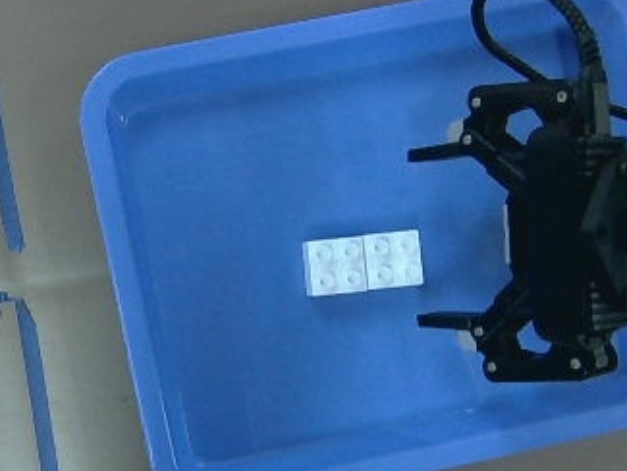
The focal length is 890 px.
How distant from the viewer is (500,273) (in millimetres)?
555

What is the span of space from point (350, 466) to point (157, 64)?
25.0 cm

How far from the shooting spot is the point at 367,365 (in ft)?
1.768

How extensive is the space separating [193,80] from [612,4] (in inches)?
9.73

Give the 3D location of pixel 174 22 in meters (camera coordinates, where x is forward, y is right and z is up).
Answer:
(0.527, -0.082, 0.126)

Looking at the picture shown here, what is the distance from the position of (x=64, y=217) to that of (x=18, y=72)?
8.8 centimetres

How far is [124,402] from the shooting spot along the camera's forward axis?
0.512 meters

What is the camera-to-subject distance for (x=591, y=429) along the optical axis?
0.532m

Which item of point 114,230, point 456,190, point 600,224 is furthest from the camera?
point 456,190

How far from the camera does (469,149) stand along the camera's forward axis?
0.442m

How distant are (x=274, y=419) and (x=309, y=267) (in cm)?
9.4

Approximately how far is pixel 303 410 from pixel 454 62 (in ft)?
0.743

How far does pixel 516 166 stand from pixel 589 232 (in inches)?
1.92

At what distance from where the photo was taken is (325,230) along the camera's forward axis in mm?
537

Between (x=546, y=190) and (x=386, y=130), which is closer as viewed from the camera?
(x=546, y=190)

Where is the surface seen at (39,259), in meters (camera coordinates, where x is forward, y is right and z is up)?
(0.506, -0.159, -0.014)

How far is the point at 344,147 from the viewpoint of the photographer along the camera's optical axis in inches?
21.31

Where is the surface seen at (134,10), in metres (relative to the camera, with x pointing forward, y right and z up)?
(0.523, -0.105, 0.132)

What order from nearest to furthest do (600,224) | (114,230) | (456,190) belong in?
(600,224)
(114,230)
(456,190)

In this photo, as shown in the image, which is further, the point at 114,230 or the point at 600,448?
the point at 600,448

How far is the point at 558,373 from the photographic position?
1.327ft

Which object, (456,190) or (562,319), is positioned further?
(456,190)

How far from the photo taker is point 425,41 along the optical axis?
1.796ft
